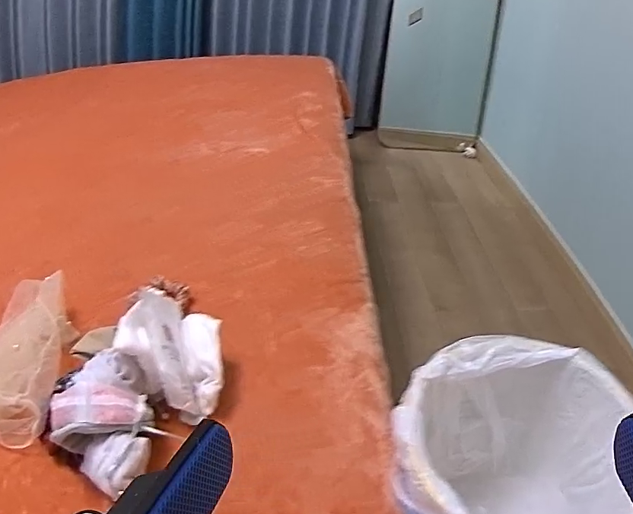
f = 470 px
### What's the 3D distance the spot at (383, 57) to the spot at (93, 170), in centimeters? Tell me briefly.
The real-world distance between the spot at (383, 57) and the spot at (93, 170) is approximately 154.4 centimeters.

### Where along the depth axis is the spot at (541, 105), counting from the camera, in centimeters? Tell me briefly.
The spot at (541, 105) lies at roughly 148.2 centimeters from the camera.

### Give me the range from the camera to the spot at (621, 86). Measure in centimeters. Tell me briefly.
The spot at (621, 86) sits 100.8 centimeters from the camera.

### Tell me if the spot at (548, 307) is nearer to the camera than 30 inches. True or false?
false

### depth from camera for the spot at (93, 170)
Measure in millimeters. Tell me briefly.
The depth of the spot at (93, 170) is 745 millimeters.

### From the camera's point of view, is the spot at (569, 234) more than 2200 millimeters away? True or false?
false

